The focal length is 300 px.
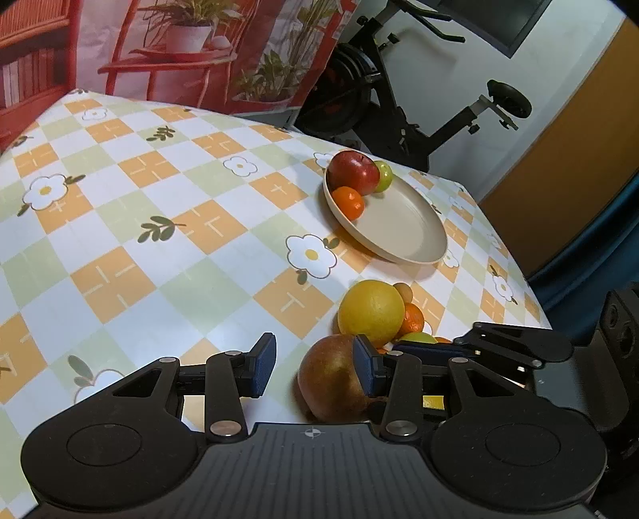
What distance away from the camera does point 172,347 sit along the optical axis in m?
0.193

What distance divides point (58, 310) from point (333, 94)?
4.542 feet

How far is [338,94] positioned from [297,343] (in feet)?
4.288

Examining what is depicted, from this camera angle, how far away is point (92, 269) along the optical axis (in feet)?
0.634

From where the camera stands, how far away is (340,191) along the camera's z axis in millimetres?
340

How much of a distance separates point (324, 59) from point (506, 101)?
2.510 ft

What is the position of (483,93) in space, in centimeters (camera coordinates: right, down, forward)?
(81.5, -84.4, 107.2)

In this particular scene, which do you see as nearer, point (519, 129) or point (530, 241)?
point (530, 241)

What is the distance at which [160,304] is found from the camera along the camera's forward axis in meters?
0.207

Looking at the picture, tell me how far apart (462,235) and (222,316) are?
44.2 centimetres

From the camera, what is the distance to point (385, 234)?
1.232ft

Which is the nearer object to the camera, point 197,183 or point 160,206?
point 160,206

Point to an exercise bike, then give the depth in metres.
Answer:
(385, 93), 1.117 metres

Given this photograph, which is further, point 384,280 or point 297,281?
point 384,280

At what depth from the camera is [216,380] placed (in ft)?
0.277

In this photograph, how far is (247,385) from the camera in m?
0.100

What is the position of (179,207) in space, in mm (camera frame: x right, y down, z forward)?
(-132, -61, 270)

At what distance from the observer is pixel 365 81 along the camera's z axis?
1100mm
